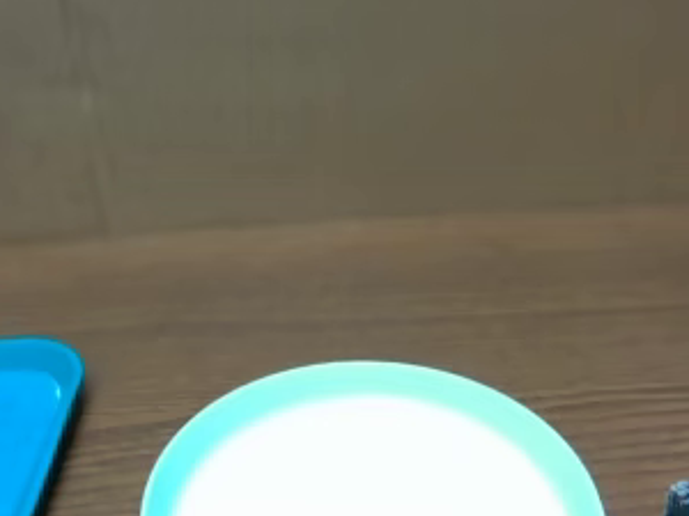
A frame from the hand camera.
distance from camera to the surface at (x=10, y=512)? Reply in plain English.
It's 33.8 centimetres away.

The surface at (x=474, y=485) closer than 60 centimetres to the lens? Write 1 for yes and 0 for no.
1

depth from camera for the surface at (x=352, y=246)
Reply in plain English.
It's about 59.1 centimetres away.

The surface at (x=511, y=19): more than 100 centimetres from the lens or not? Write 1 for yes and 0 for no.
0

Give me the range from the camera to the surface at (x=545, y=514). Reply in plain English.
Around 31.7 centimetres.

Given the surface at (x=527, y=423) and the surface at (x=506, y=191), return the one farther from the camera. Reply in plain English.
Probably the surface at (x=506, y=191).

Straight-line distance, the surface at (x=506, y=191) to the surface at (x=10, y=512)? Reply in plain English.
About 45.4 centimetres, straight-line.

